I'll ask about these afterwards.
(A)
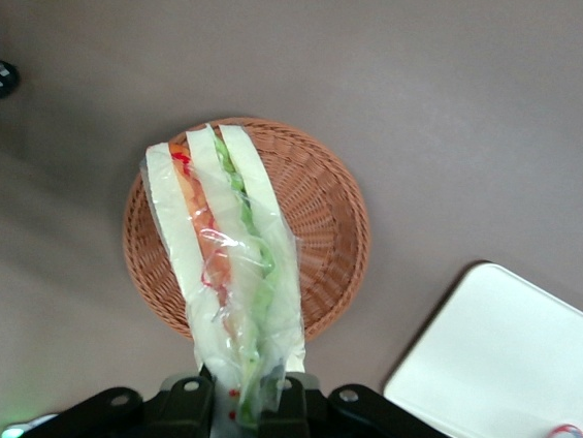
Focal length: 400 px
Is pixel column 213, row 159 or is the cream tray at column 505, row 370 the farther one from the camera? the cream tray at column 505, row 370
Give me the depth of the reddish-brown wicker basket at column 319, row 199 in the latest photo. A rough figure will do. 51 centimetres
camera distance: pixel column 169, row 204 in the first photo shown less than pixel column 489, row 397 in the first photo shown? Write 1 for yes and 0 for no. 1
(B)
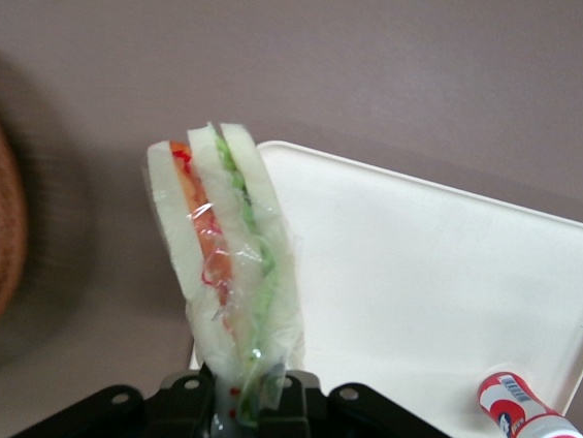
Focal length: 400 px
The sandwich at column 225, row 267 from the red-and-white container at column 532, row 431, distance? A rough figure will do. 33 centimetres
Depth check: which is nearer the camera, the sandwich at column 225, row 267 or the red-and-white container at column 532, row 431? the sandwich
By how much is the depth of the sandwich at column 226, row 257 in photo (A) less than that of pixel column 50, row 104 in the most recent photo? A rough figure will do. 16 centimetres
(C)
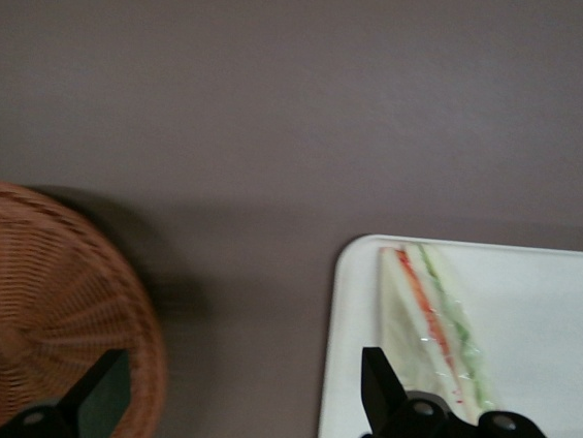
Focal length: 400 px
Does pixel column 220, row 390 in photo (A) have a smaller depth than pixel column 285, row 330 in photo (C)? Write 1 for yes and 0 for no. 1
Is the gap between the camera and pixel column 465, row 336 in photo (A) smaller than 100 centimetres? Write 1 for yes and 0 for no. 1
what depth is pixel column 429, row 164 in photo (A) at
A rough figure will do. 51 centimetres
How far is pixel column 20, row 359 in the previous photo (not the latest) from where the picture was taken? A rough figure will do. 36 centimetres
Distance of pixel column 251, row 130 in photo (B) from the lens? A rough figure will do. 33 centimetres
